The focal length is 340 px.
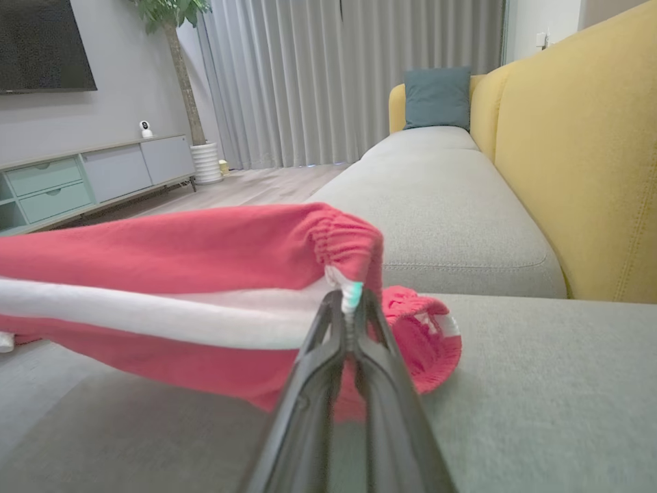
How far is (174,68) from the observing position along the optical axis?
10.780ft

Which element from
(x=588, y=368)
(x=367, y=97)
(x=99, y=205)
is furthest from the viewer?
(x=367, y=97)

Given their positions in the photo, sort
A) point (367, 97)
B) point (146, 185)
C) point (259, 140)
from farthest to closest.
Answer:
point (259, 140) → point (367, 97) → point (146, 185)

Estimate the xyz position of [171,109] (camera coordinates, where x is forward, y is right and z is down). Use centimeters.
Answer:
(333.1, -147.1, -127.8)

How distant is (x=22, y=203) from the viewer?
6.160 feet

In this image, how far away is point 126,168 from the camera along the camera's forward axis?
2.485 meters

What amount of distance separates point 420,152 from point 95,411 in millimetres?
1300

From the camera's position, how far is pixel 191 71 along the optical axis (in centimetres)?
354.3

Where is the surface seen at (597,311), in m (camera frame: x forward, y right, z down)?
(0.295, 0.253, 0.060)

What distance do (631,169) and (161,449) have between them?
0.535 meters

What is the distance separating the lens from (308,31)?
339.3 cm

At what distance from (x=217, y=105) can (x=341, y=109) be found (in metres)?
1.411

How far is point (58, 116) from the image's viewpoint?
2.381 m

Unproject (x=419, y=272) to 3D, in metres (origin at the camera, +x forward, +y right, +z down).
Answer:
(0.510, 0.139, 0.041)

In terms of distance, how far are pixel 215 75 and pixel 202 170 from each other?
118.2 centimetres

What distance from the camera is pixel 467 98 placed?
7.827 feet

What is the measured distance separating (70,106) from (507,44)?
3.334 metres

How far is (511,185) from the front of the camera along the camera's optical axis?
0.947 m

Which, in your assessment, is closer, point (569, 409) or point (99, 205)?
point (569, 409)

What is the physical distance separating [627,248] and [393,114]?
98.18 inches

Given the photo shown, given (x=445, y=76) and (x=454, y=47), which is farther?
(x=454, y=47)

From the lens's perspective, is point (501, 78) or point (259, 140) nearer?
point (501, 78)

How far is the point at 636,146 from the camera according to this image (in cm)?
36.6
